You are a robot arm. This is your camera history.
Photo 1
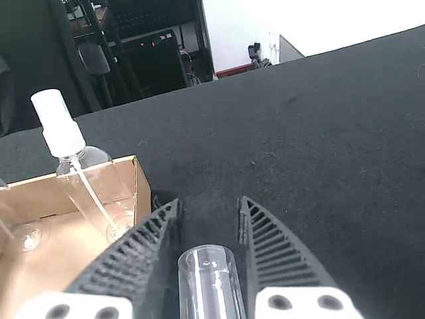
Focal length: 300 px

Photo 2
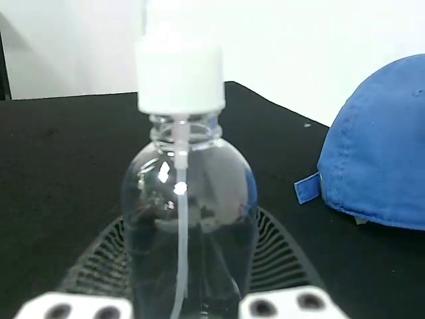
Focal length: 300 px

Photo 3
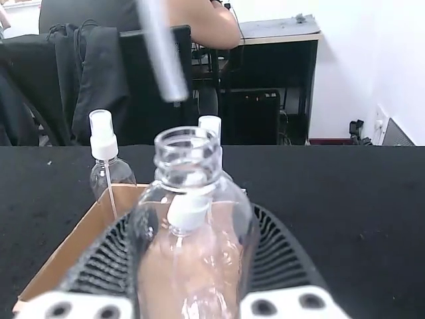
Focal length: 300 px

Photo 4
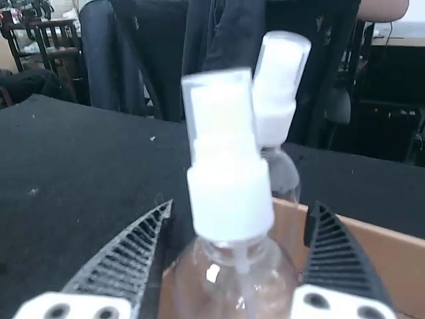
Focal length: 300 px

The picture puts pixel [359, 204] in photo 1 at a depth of 24.2 cm.
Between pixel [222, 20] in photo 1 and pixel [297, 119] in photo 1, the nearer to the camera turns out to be pixel [297, 119] in photo 1.
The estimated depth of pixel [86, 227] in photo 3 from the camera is 29.5 cm.
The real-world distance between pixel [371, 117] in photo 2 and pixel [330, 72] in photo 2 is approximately 23.4 cm.
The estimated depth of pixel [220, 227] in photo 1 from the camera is 25.4 cm.
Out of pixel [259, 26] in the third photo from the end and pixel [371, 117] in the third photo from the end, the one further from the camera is pixel [259, 26] in the third photo from the end.
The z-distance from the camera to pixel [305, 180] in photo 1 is 27.0 cm.
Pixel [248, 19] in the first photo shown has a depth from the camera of 126.3 cm.
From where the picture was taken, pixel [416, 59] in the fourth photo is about 127.3 cm away.
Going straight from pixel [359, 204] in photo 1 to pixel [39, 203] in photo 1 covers 28.7 cm.
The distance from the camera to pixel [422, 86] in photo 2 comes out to 19.2 cm.
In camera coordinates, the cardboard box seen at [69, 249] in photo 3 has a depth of 26.9 cm.
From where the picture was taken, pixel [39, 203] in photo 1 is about 29.1 cm away.
